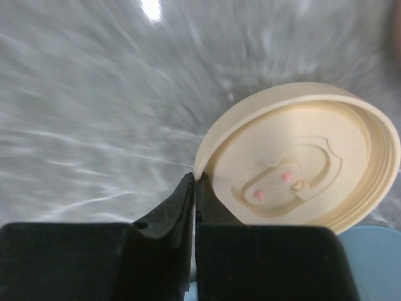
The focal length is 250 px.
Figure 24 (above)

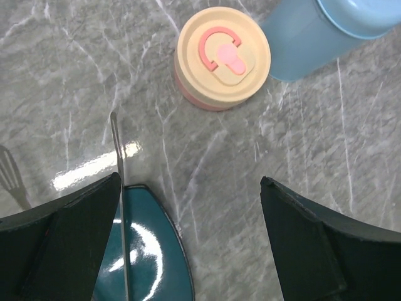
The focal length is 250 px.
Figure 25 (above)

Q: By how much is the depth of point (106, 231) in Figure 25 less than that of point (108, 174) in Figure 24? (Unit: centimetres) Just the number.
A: 9.4
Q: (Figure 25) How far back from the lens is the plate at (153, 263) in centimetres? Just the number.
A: 30.7
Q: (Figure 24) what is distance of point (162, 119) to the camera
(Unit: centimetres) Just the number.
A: 19.1
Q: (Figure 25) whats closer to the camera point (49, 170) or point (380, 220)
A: point (49, 170)
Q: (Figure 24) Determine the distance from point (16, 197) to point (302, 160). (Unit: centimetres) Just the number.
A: 27.8
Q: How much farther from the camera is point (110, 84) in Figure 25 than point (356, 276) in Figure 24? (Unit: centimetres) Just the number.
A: 14.3
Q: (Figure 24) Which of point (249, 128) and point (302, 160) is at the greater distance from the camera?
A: point (302, 160)
